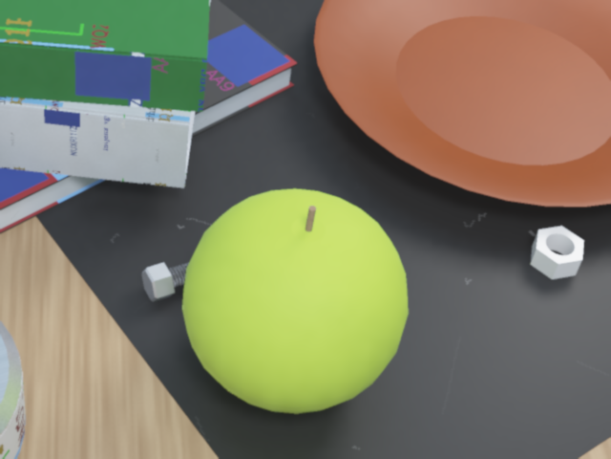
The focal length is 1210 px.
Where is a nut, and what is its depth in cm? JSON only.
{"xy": [553, 260], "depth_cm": 49.9}
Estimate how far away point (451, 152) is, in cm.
53.9
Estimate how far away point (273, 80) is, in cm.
55.7
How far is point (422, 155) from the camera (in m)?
0.523
